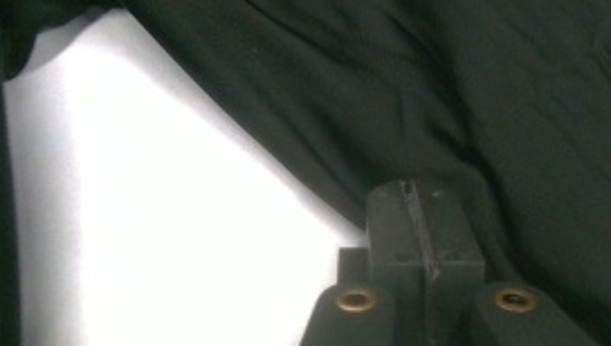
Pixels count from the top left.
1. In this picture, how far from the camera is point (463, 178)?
134 millimeters.
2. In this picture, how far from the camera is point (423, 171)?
131 millimeters.
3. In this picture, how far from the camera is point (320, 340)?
64 millimeters.
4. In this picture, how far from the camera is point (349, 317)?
68 millimeters.
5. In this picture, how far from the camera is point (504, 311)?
66 millimeters.
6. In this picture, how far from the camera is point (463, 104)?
148 millimeters.
